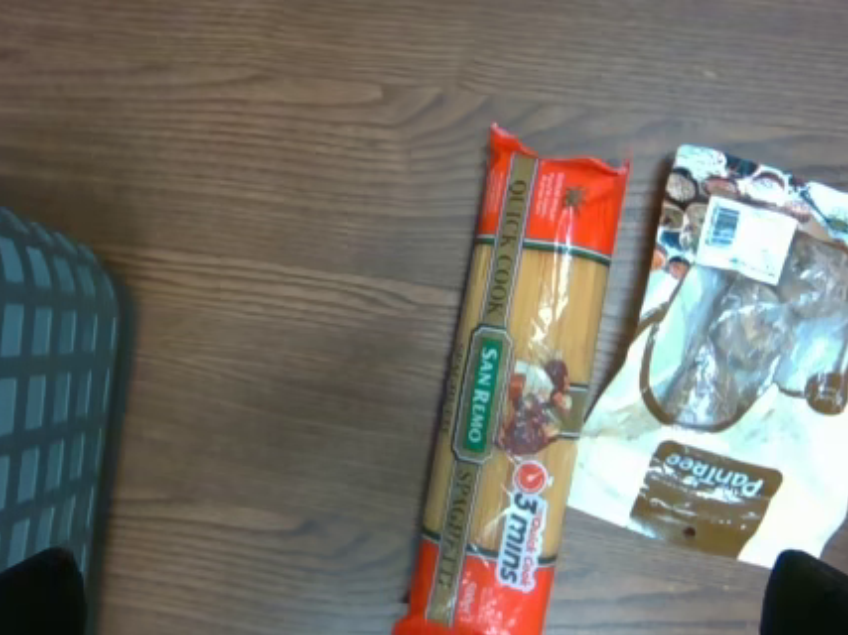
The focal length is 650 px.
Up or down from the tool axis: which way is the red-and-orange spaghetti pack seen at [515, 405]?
down
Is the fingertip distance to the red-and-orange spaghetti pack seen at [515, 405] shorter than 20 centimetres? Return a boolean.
false
